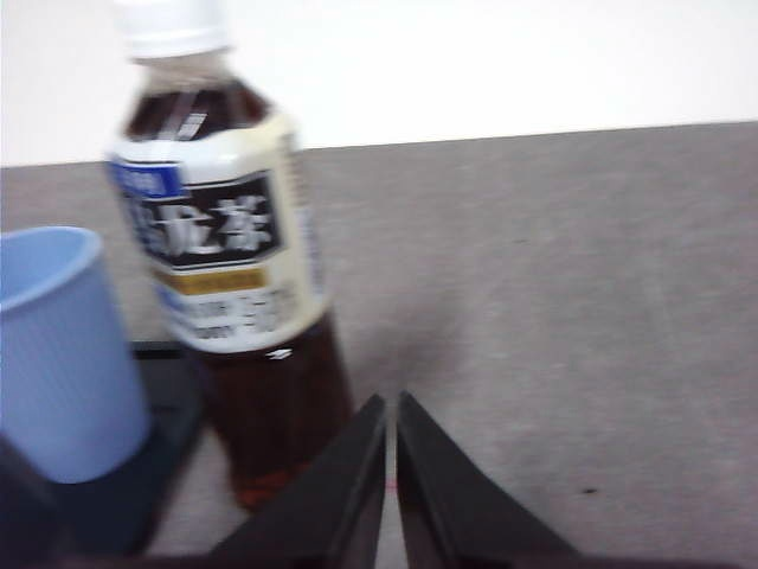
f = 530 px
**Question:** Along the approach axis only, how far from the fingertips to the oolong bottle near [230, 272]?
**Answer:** about 62 millimetres

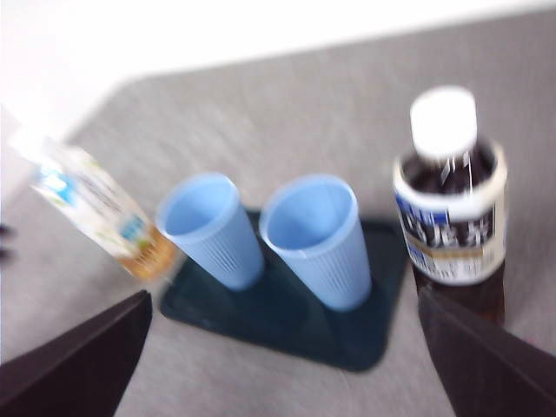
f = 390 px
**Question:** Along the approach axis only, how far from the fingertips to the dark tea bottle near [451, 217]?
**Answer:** about 86 millimetres

